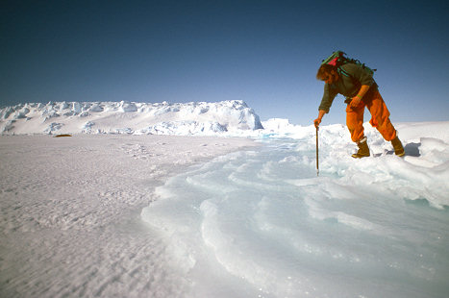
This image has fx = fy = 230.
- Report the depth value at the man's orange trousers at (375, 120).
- It's 323.5 centimeters away.
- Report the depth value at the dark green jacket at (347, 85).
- It's 328.4 centimeters away.
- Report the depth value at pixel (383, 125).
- It's 314.8 centimeters away.
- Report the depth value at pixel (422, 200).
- It's 206.2 centimeters away.
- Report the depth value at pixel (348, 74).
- It's 321.2 centimeters away.
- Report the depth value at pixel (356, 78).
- It's 321.2 centimeters away.
